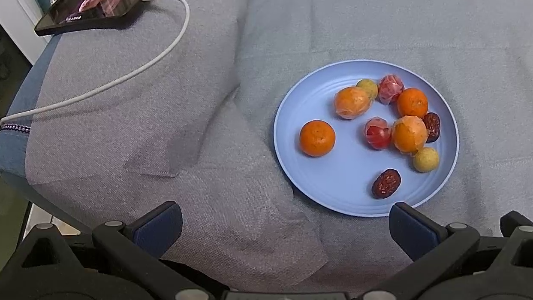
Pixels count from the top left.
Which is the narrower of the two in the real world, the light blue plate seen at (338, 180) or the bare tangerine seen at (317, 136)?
The bare tangerine.
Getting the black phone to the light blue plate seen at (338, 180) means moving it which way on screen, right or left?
Right.
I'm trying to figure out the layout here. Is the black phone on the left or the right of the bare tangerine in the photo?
Left.
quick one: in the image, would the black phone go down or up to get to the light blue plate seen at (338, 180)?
Down.
